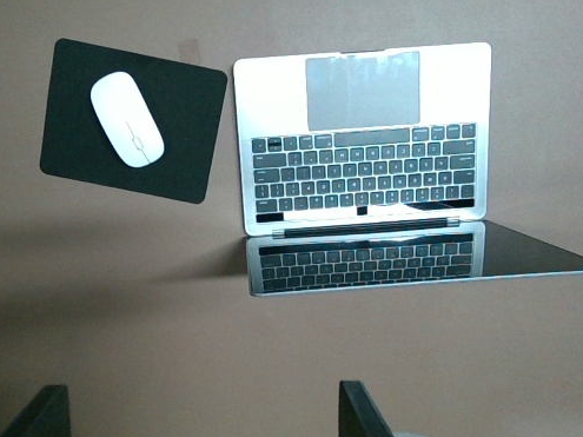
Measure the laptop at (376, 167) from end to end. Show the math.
True span ≈ 30.1 cm
Opposite edges: (241, 177), (487, 159)
Span in pixels = √((487 − 241)² + (177 − 159)²) = 247 px
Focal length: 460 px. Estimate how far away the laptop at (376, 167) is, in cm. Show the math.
Depth = focal length × true span ÷ span in pixels = 460 × 30.1 ÷ 247 = 56.1 cm
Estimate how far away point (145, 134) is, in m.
0.531
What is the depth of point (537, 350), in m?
0.609
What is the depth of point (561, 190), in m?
0.568
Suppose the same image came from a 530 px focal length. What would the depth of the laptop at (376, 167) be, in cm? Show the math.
Depth = focal length × true span ÷ span in pixels = 530 × 30.1 ÷ 247 = 64.6 cm
